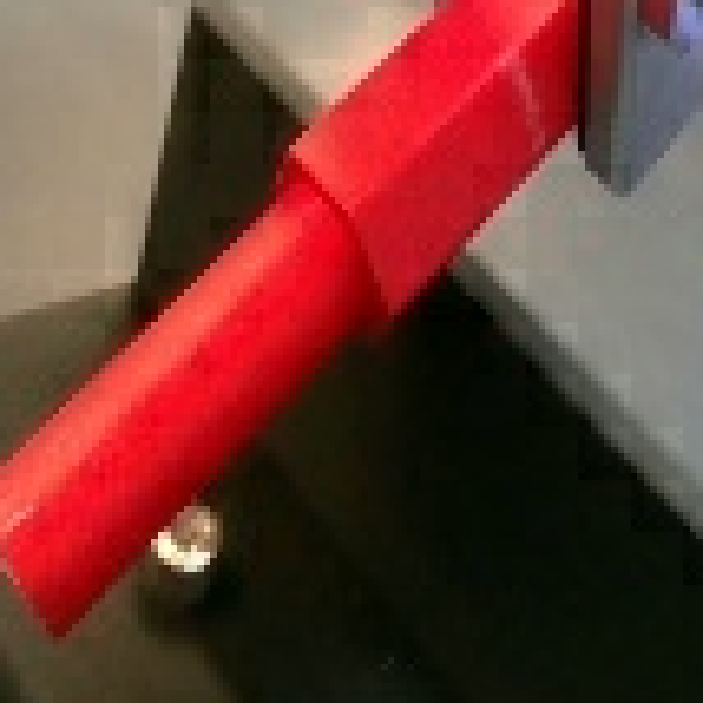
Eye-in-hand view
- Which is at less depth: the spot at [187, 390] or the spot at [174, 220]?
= spot at [187, 390]
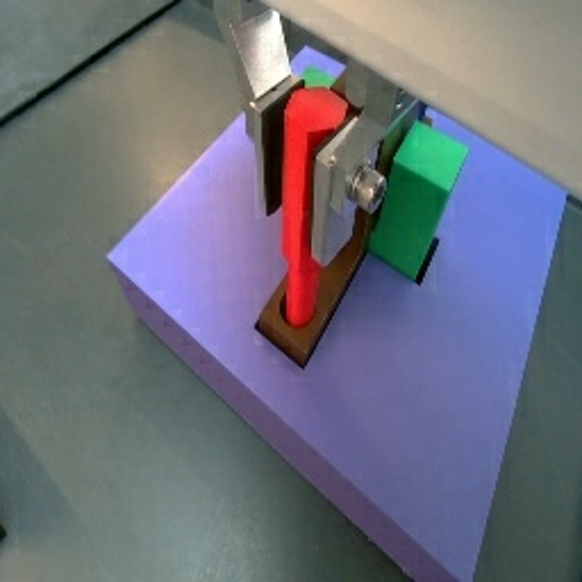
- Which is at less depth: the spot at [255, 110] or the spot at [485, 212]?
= spot at [255, 110]
